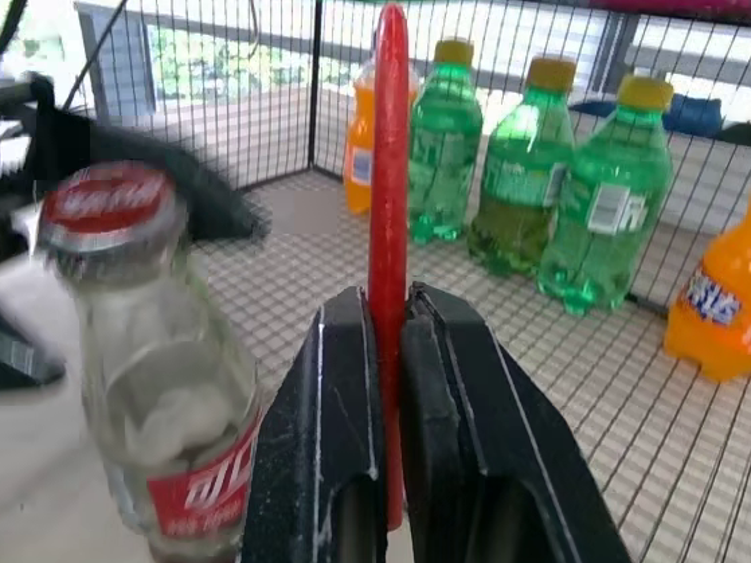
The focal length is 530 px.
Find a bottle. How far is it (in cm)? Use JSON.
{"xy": [615, 182], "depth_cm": 31.9}
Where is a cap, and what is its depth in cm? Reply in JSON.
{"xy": [640, 93], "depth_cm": 31.3}
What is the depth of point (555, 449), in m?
0.062
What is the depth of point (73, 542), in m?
0.223
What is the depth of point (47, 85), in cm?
15.7
